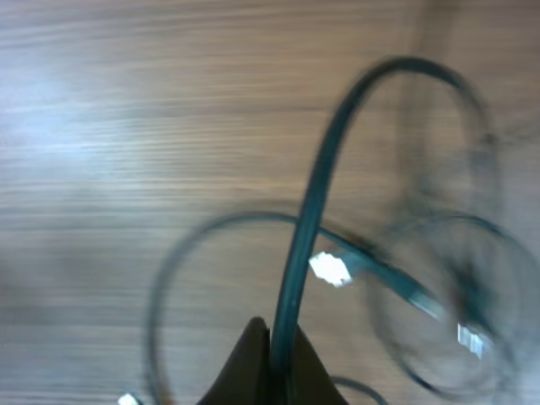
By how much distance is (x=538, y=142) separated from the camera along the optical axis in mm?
210

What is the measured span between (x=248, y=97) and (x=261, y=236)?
8.6cm

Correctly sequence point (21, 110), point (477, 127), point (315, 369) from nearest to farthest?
point (315, 369), point (477, 127), point (21, 110)

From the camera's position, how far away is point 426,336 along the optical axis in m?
0.22

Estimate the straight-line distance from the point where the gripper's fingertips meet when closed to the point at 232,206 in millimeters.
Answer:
140

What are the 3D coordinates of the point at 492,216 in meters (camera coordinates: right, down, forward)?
(0.133, 0.008, 0.215)

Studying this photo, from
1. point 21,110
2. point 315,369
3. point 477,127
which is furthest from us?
point 21,110

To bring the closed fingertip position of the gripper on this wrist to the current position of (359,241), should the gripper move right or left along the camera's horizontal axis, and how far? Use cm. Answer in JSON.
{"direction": "right", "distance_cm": 5.4}

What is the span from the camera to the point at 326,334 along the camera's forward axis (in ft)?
0.76

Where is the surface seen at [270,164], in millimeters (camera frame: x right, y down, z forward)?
(1, -23, 225)

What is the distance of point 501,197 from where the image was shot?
214 millimetres

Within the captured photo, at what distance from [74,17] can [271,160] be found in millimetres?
154

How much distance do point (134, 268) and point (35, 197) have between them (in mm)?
81

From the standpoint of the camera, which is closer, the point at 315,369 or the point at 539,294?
the point at 315,369

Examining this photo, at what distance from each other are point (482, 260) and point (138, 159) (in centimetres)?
22.1

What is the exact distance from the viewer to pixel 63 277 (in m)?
0.24

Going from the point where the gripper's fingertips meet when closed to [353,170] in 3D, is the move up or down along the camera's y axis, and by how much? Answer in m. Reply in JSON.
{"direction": "up", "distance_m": 0.054}

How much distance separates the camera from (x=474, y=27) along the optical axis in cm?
20.9

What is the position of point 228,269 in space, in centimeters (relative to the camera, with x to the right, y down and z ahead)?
(-2.6, 4.2, 23.3)

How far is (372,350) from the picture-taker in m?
0.23

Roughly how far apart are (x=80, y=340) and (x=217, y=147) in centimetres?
15.9

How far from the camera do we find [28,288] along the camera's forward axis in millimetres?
247

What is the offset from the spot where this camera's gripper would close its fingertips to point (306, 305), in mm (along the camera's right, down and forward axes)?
(22, 30, 134)

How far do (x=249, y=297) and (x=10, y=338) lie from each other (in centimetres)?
16.9

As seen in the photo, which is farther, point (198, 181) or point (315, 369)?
point (198, 181)

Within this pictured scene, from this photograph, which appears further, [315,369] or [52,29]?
[52,29]

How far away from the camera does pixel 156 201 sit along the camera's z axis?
0.23 meters
